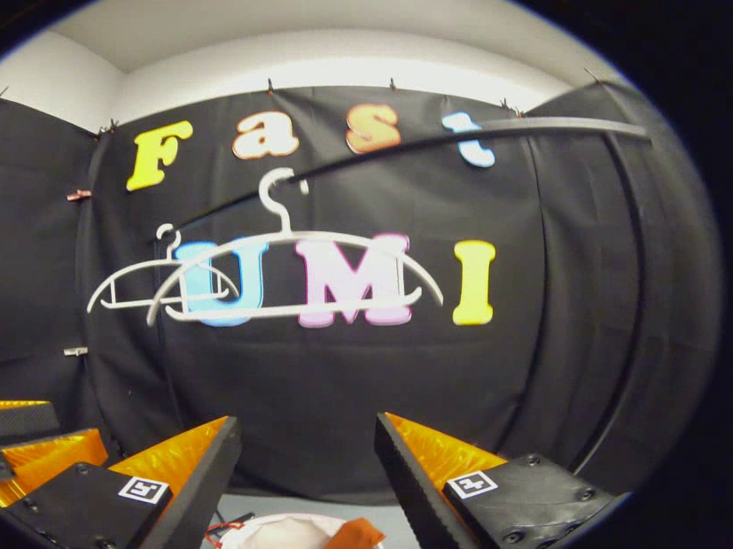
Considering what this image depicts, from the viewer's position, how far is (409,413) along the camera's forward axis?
2.790ft

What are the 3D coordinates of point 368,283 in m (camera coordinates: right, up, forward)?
(0.006, -0.031, 0.848)

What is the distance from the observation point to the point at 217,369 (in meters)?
0.771

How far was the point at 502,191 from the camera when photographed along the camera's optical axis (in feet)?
3.175

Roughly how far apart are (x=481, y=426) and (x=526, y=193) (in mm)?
1036

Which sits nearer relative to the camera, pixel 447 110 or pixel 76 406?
pixel 76 406

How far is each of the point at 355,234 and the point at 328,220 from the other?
9.6cm

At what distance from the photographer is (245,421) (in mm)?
775

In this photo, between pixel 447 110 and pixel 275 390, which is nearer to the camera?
pixel 275 390

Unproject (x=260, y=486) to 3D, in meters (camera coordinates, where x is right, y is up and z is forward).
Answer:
(-0.365, -0.966, 0.773)

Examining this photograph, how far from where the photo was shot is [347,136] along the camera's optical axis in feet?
2.934

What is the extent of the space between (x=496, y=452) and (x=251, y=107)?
74.28 inches

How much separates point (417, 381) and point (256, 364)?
52.1 centimetres

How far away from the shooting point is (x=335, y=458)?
82.4cm

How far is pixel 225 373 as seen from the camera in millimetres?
775

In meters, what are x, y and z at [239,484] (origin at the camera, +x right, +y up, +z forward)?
(-0.451, -0.969, 0.757)

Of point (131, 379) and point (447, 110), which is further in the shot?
point (447, 110)

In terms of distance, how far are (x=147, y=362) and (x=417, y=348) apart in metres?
0.939

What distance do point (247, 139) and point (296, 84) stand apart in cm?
38.7

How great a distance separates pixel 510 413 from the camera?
921 millimetres

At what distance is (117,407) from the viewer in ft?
2.091
